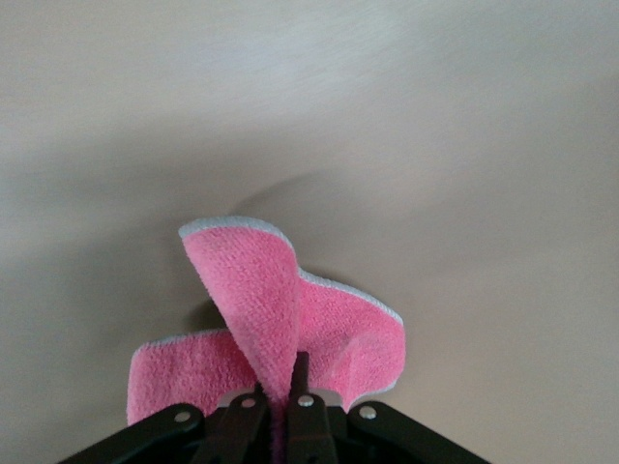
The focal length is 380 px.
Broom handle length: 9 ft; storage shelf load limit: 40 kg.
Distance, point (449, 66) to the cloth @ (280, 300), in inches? Estimated: 5.8in.
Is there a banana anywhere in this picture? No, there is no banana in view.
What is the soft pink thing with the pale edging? A cloth
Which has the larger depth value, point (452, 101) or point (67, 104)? Farther: point (452, 101)
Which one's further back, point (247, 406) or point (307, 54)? It's point (307, 54).
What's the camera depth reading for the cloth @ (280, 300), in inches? 5.7in or so.
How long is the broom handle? The broom handle is 9 ft long.
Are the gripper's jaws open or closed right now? The gripper is closed, pinching the item between its fingers.
